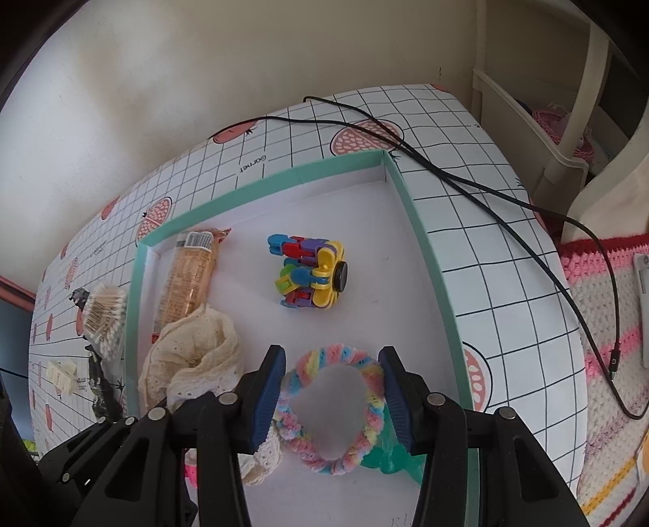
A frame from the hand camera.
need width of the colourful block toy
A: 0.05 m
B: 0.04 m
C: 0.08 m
B: 0.04 m
